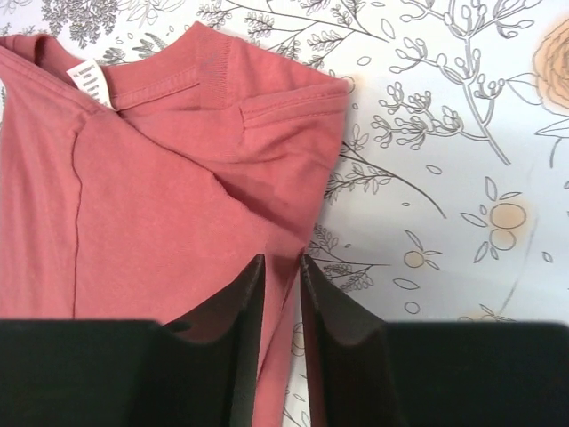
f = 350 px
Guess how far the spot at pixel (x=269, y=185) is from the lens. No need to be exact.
approx. 18 centimeters
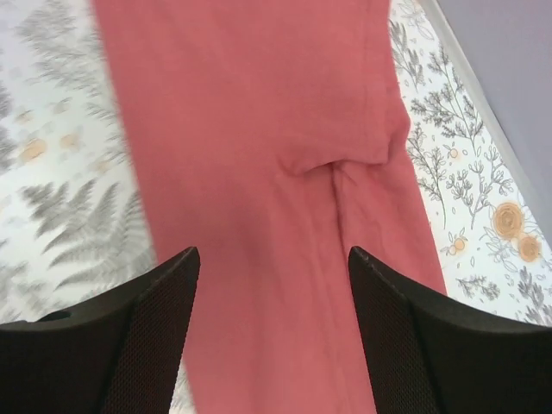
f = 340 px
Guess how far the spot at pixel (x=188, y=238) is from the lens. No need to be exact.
approx. 28 centimeters
